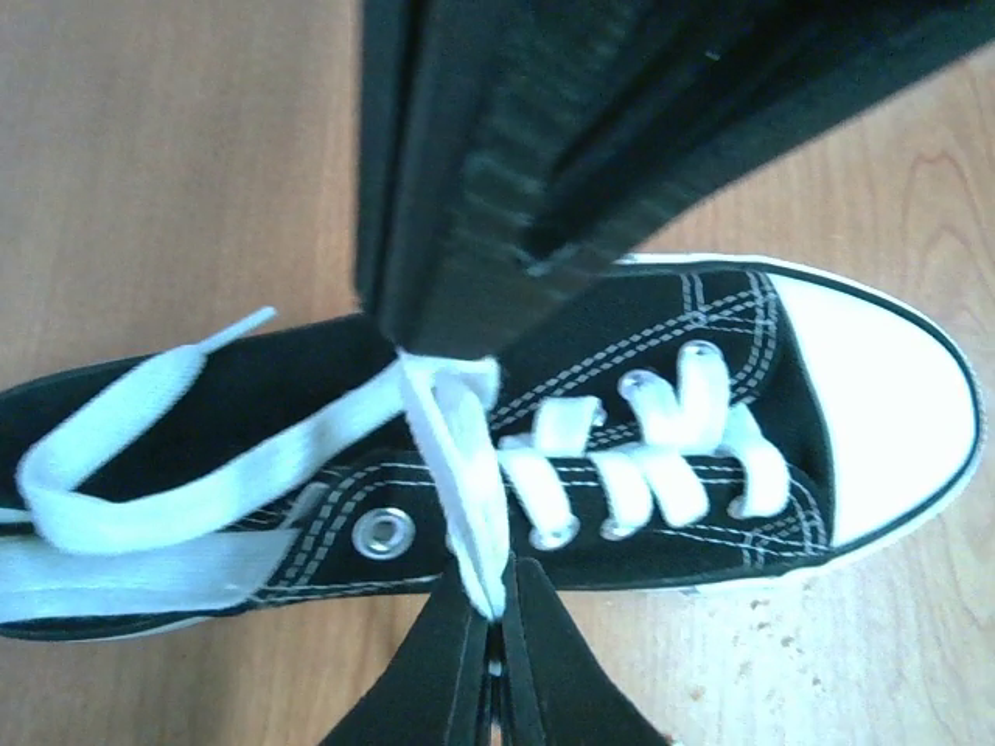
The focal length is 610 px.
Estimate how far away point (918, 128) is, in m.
0.216
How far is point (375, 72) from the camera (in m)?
0.058
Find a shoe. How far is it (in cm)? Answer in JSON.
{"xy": [257, 481], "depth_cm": 11.0}
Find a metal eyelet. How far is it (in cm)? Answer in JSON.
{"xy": [384, 532], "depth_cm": 10.7}
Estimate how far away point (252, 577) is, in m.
0.106
